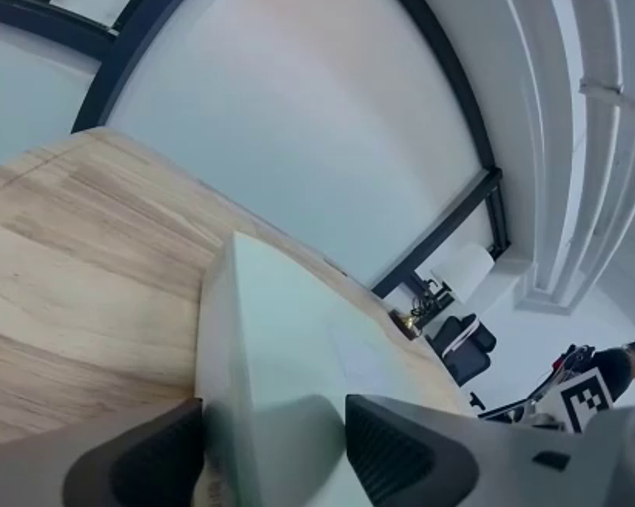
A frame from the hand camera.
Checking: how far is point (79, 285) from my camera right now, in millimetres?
About 101 millimetres.
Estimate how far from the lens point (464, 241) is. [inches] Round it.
About 64 inches.
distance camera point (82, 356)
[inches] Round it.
About 3 inches.
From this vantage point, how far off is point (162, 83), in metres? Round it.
About 0.58 metres.
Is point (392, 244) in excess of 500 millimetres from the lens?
Yes.
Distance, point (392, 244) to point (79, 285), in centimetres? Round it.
About 139 centimetres.
